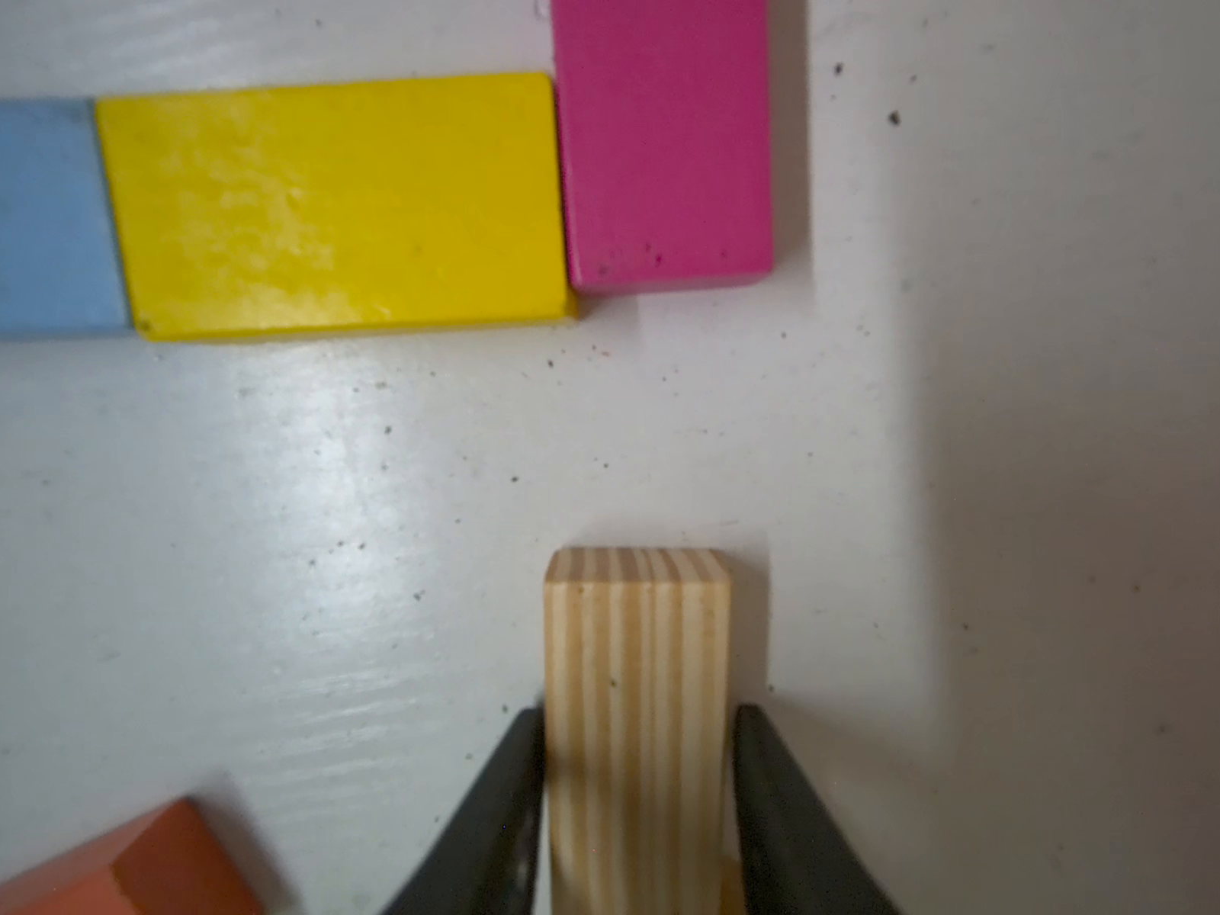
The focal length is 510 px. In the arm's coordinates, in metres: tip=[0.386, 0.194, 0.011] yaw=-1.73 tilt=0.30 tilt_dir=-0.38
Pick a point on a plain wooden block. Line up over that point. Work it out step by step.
Plain wooden block: pixel (640, 672)
Spot straight below the gripper: (637, 740)
Offset right in the picture ≈ 0.000 m
Offset up in the picture ≈ 0.020 m
Picture right, in the arm's axes = (cos(yaw), sin(yaw)) = (cos(-1.73), sin(-1.73)) = (-0.159, -0.987)
Picture up, in the arm's axes = (-sin(yaw), cos(yaw)) = (0.987, -0.159)
Move = offset right * picture right + offset up * picture up = 0.000 * (-0.159, -0.987) + 0.020 * (0.987, -0.159) = (0.020, -0.003) m
Goal = tip + move = (0.386, 0.194) + (0.020, -0.003) = (0.406, 0.191) m
Distance to move = sqrt(0.020^2 + (-0.003)^2) = 0.02022 m
Lined up before moving (within 0.02 m)? 0.02022 >= 0.02, so no
